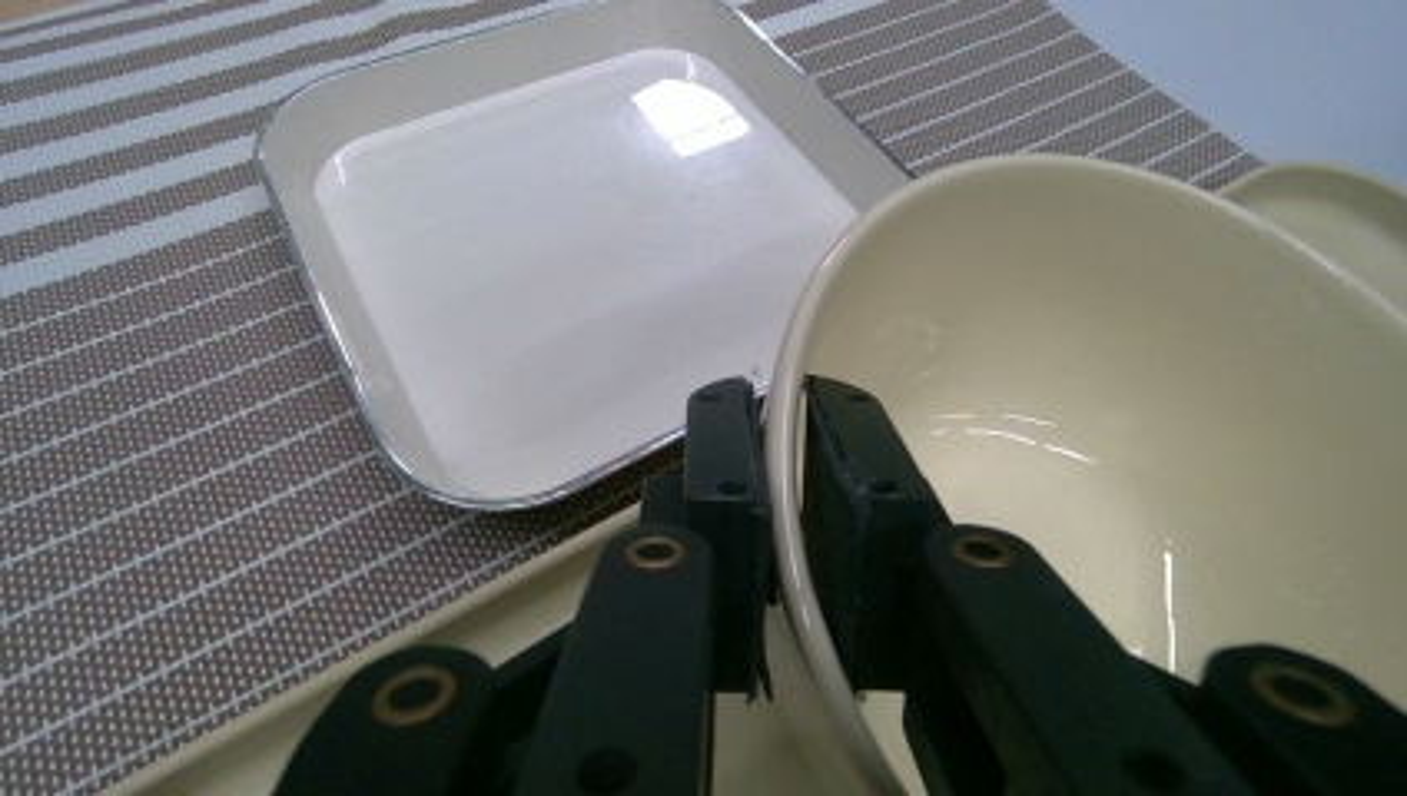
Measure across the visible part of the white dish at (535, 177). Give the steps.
True size ≈ 14.9 cm
Edges: (334, 337), (837, 111)
Apparent size = √((837 − 334)² + (337 − 111)²) = 551 px
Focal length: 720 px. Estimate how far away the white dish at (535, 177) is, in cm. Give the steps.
Depth = focal length × true size ÷ apparent size = 720 × 14.9 ÷ 551 = 19.5 cm
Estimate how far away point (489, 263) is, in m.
0.191
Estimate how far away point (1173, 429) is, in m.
0.126
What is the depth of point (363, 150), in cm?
21.0
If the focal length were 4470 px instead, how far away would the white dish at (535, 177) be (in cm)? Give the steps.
Depth = focal length × true size ÷ apparent size = 4470 × 14.9 ÷ 551 = 120.9 cm
